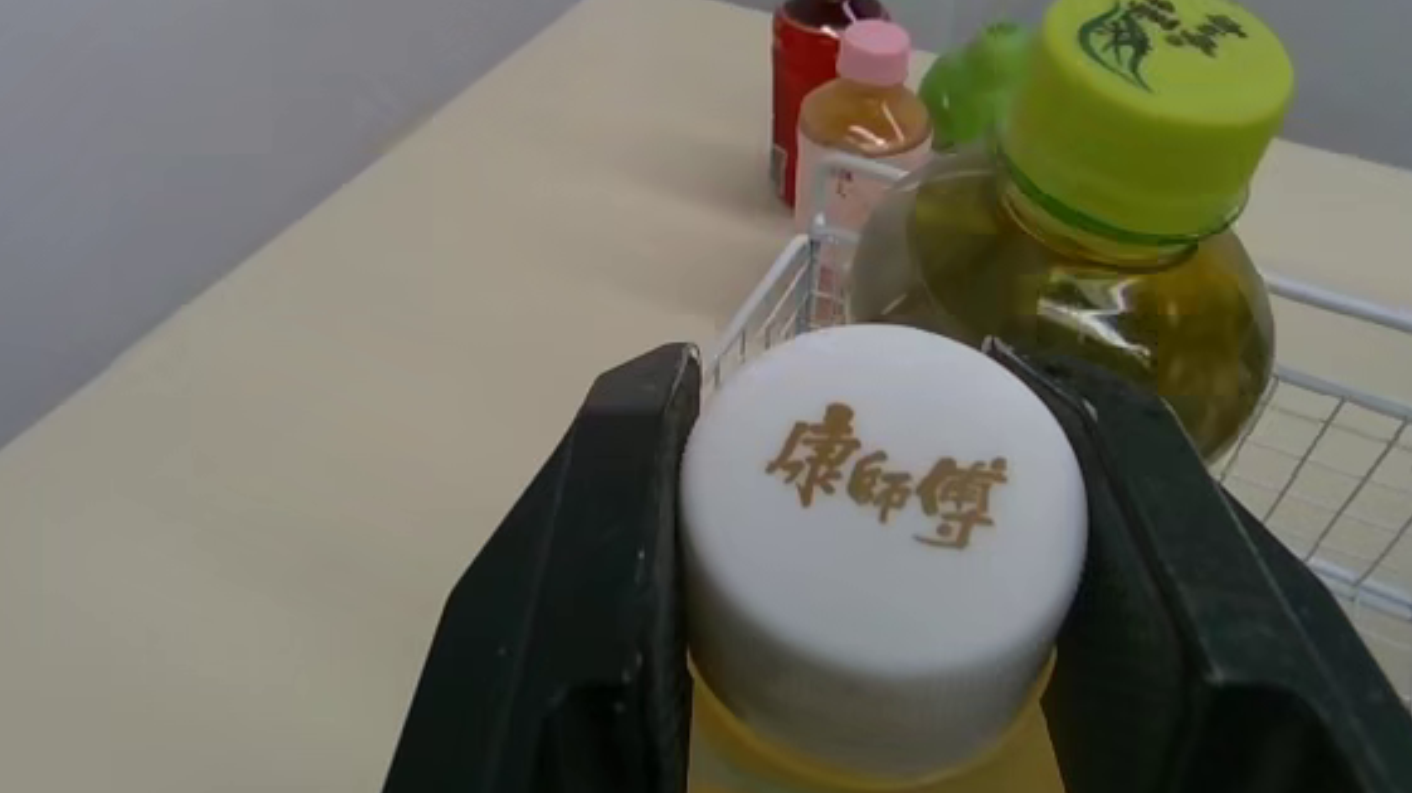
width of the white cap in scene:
29 mm
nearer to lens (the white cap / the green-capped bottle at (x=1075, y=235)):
the white cap
